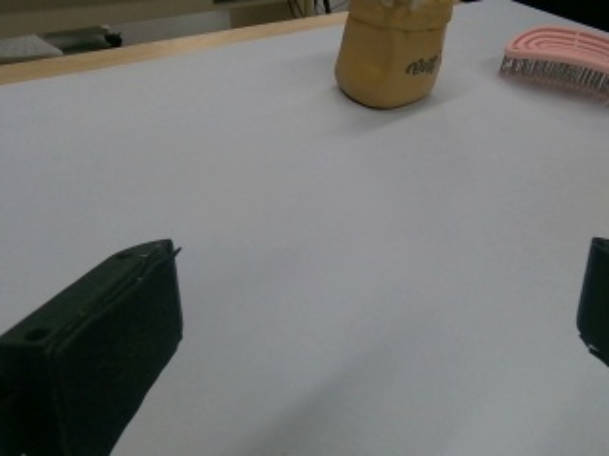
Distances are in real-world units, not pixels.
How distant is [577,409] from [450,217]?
0.113 meters

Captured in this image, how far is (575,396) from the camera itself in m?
0.153

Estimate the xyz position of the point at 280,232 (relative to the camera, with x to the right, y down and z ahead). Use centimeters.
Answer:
(-1.2, 0.2, 21.6)

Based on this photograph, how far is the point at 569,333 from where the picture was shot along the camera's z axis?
17.4 cm

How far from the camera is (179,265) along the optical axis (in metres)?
0.198

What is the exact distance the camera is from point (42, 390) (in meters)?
0.056

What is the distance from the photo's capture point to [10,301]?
0.181 meters

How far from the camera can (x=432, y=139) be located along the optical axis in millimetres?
292

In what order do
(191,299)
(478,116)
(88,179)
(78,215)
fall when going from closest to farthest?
(191,299), (78,215), (88,179), (478,116)

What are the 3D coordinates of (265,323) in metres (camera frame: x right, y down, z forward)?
(-0.016, 0.040, 0.175)

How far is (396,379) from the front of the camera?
0.158 meters

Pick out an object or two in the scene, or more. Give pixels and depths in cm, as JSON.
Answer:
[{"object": "small tan pouch", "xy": [392, 59], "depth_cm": 29.1}]

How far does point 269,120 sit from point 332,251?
0.447 ft

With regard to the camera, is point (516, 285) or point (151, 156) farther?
point (151, 156)

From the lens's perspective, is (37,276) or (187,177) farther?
(187,177)

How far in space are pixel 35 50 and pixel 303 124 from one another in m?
1.734

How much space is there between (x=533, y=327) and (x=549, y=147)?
0.573ft

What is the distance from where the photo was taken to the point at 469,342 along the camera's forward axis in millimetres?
170
